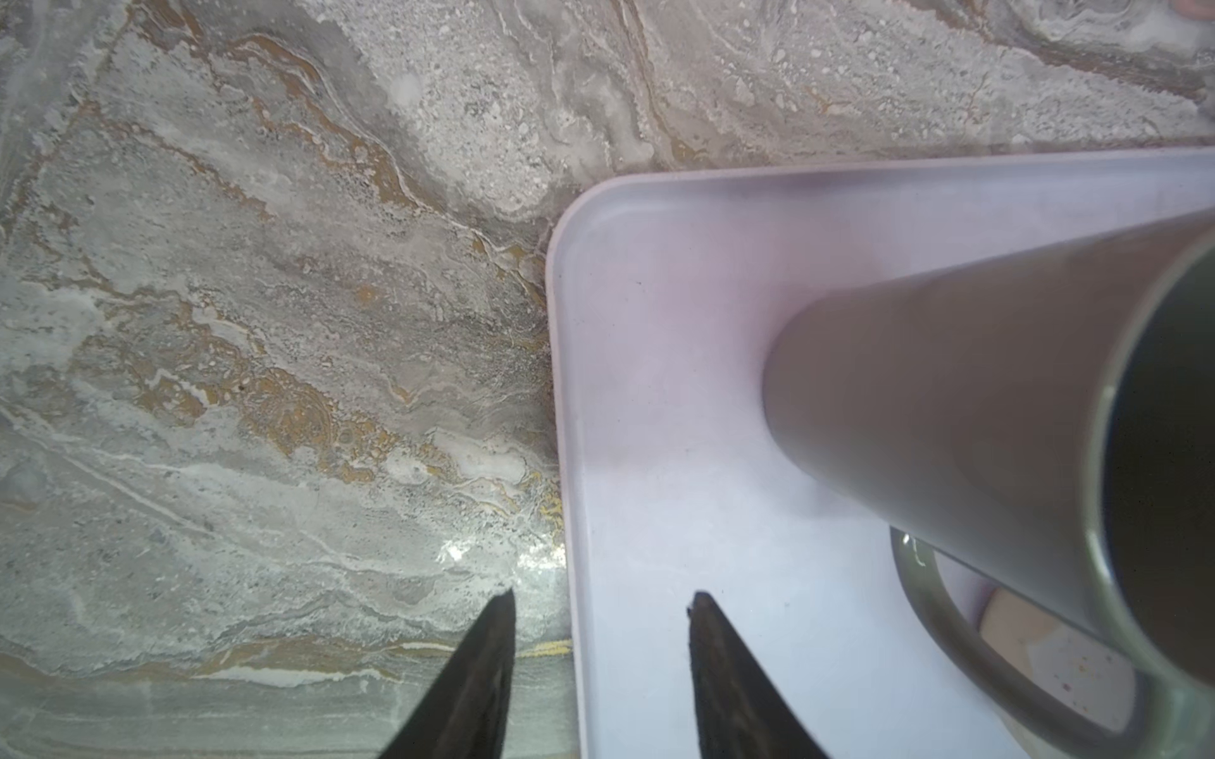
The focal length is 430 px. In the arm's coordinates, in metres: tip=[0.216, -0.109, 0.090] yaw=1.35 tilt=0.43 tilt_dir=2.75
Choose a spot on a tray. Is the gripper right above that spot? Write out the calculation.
Tray: pixel (685, 259)
Spot straight below the gripper: (583, 496)
Gap right in the image ≈ 0.041 m
Gap up in the image ≈ 0.090 m
Image right, in the arm's axes = (cos(yaw), sin(yaw)) = (cos(1.35), sin(1.35)) = (0.219, 0.976)
Image up, in the arm's axes = (-sin(yaw), cos(yaw)) = (-0.976, 0.219)
Move = gap right * image right + gap up * image up = 0.041 * (0.219, 0.976) + 0.090 * (-0.976, 0.219) = (-0.079, 0.060) m
New position = tip + move = (0.216, -0.109) + (-0.079, 0.060) = (0.137, -0.049) m
Distance to move = sqrt((-0.079)^2 + 0.060^2) = 0.099 m
Lined up (within 0.02 m)? 0.099 >= 0.02, so no
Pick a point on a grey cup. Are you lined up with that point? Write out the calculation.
Grey cup: pixel (993, 396)
Spot straight below the gripper: (583, 496)
Gap right in the image ≈ 0.074 m
Gap up in the image ≈ 0.046 m
Image right, in the arm's axes = (cos(yaw), sin(yaw)) = (cos(1.35), sin(1.35)) = (0.219, 0.976)
Image up, in the arm's axes = (-sin(yaw), cos(yaw)) = (-0.976, 0.219)
Move = gap right * image right + gap up * image up = 0.074 * (0.219, 0.976) + 0.046 * (-0.976, 0.219) = (-0.029, 0.082) m
New position = tip + move = (0.216, -0.109) + (-0.029, 0.082) = (0.187, -0.027) m
Distance to move = sqrt((-0.029)^2 + 0.082^2) = 0.087 m
Lined up (within 0.02 m)? 0.087 >= 0.02, so no
